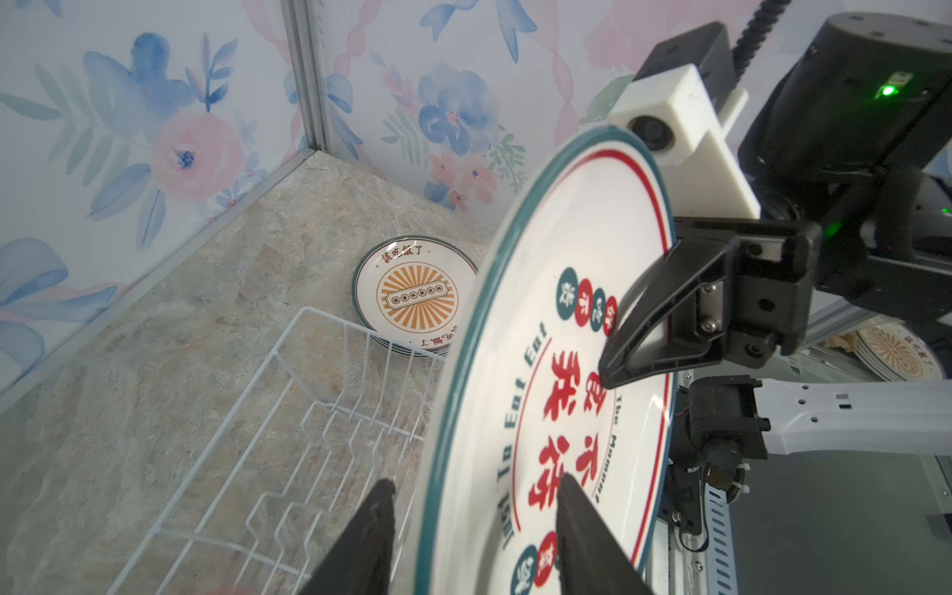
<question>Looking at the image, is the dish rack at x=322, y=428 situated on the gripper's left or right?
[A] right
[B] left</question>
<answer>[B] left</answer>
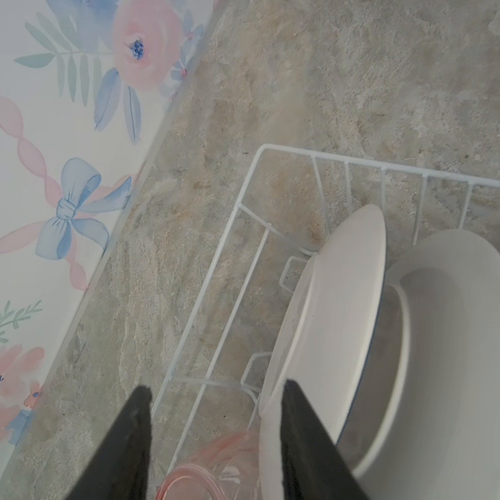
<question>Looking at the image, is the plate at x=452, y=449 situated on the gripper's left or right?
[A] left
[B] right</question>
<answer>[B] right</answer>
